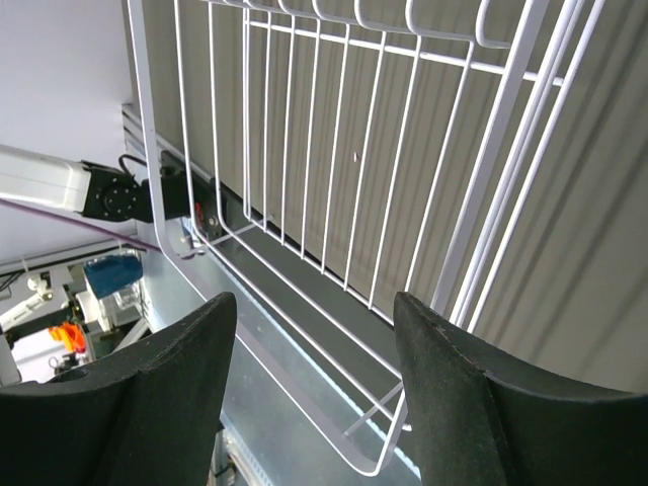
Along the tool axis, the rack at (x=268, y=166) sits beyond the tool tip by 25.2 cm.
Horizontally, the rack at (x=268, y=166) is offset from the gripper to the left.
